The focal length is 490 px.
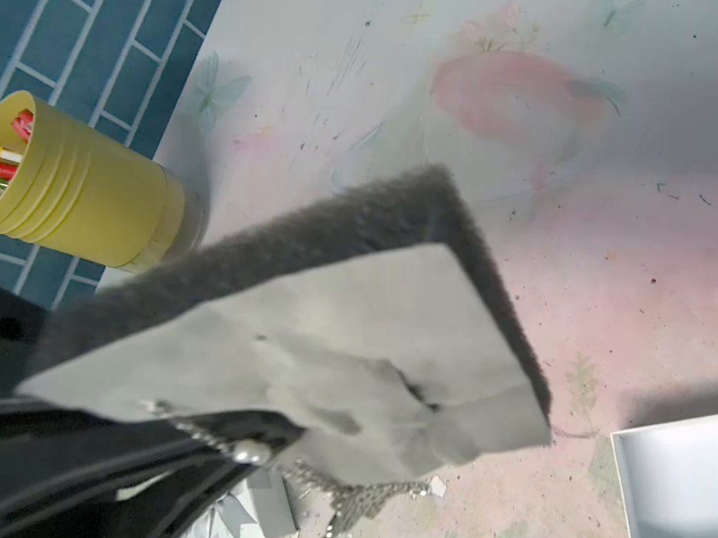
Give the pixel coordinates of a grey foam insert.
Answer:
(313, 318)

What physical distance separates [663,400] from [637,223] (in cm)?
11.4

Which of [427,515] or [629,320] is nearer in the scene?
[629,320]

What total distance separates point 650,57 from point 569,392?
0.793 ft

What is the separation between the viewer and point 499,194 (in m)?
0.38

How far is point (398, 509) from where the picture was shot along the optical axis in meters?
0.35

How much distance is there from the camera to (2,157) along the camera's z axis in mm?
540

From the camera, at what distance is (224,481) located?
12.2cm

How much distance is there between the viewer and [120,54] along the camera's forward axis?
0.72 metres

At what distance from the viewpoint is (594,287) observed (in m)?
0.31

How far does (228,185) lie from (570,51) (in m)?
0.38

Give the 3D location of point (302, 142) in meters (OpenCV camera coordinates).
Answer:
(-0.049, -0.118, 0.543)

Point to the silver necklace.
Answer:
[348, 500]

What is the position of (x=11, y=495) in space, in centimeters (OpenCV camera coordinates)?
(-4.8, 3.1, 8.6)

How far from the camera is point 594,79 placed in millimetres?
359

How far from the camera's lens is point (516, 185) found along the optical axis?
37.4 cm

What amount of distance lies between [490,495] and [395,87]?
0.35 m

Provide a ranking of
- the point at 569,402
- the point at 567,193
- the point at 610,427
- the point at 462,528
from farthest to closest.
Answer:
the point at 567,193
the point at 462,528
the point at 569,402
the point at 610,427
